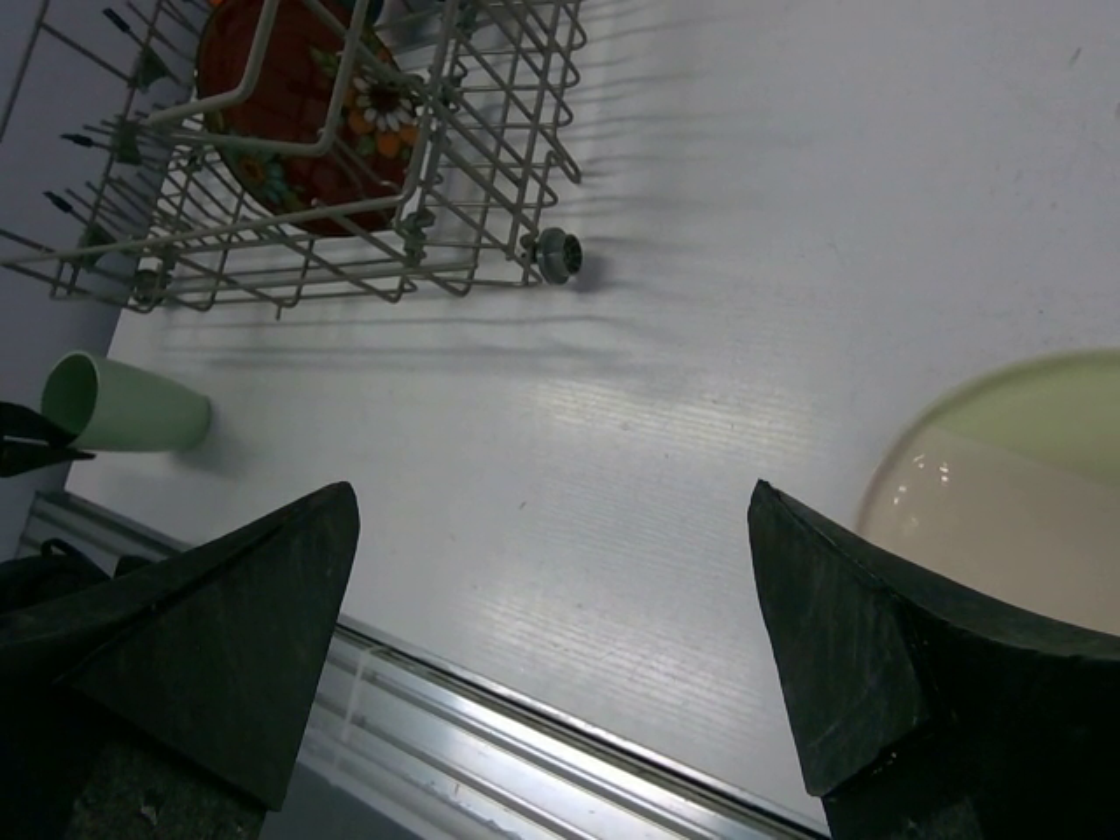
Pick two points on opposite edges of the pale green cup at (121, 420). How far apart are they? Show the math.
Real size ≈ 7.3 cm
Edges: (113, 451), (137, 368)
Size in the image = √((137 − 113)² + (451 − 368)²) = 86 px
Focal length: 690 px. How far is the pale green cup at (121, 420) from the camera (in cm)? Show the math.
Distance = focal length × real size ÷ size in the image = 690 × 7.3 ÷ 86 = 58.6 cm
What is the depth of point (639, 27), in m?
0.480
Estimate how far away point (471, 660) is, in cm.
43.6
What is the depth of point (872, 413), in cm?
35.5
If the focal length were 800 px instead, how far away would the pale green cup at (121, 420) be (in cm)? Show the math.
Distance = focal length × real size ÷ size in the image = 800 × 7.3 ÷ 86 = 67.9 cm
